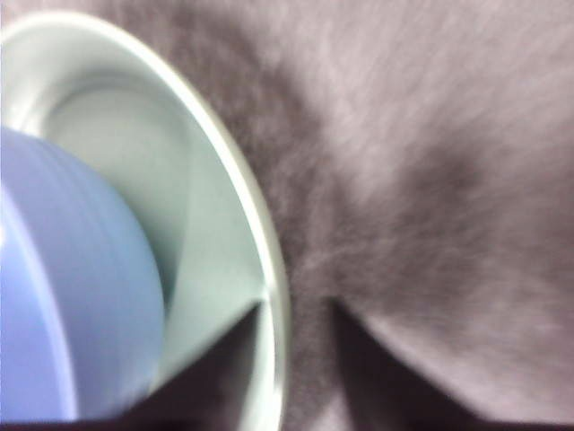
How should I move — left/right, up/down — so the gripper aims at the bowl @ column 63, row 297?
57 mm to the left, 17 mm up.
